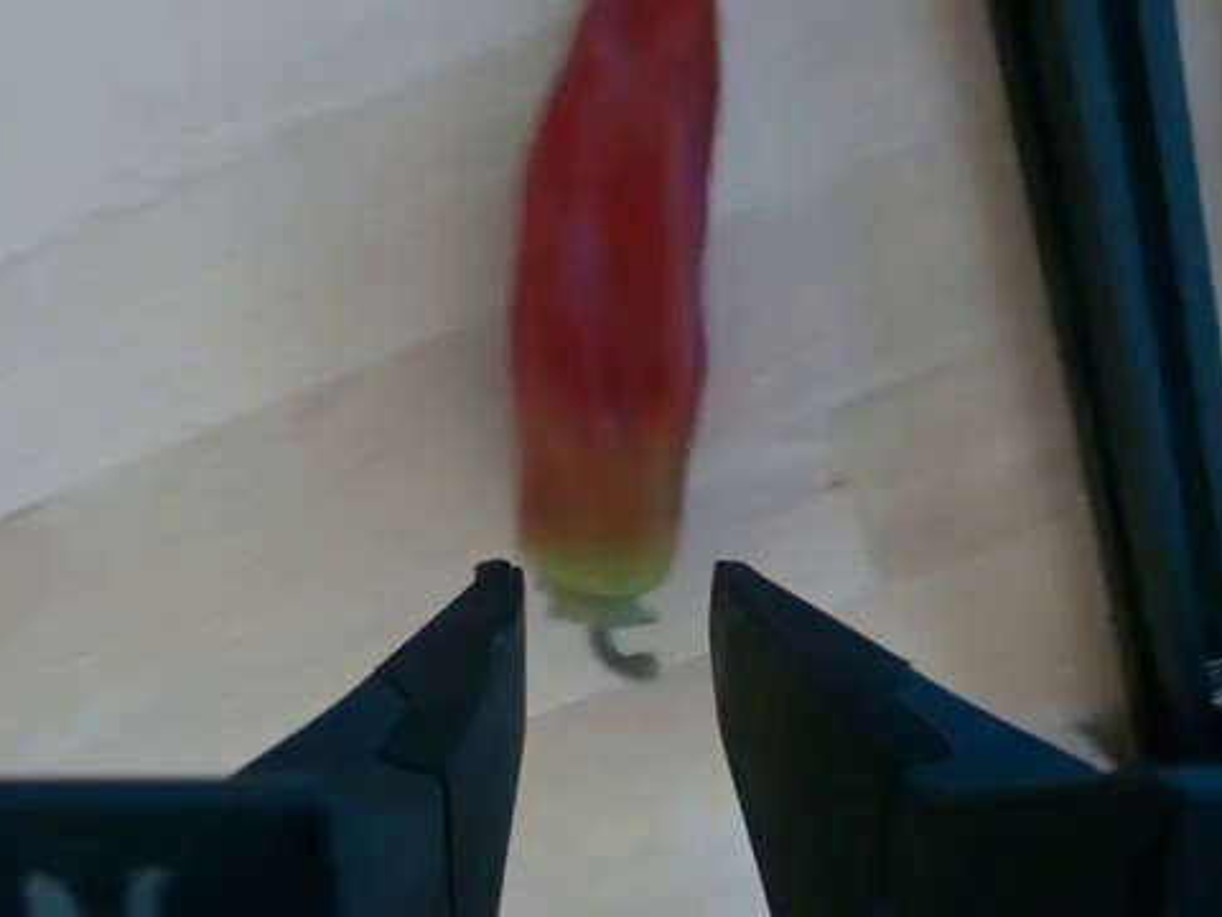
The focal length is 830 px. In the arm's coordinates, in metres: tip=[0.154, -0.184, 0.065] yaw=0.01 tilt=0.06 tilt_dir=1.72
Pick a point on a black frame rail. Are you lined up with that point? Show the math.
Black frame rail: at (1121, 357)
Going straight down, the gripper lands at: (600, 485)
Error right in the picture ≈ 0.106 m
Error up in the picture ≈ 0.022 m
Picture right, in the arm's axes = (cos(yaw), sin(yaw)) = (cos(0.01), sin(0.01)) = (1.000, 0.010)
Picture up, in the arm's axes = (-sin(yaw), cos(yaw)) = (-0.010, 1.000)
Move = error right · picture right + error up · picture up = 0.106 · (1.000, 0.010) + 0.022 · (-0.010, 1.000) = (0.106, 0.023) m
Target = tip + move = (0.154, -0.184) + (0.106, 0.023) = (0.260, -0.161) m
Distance to move = √(0.106² + 0.023²) = 0.108 m
Lined up (within 0.02 m)? 0.108 ≥ 0.02, so no
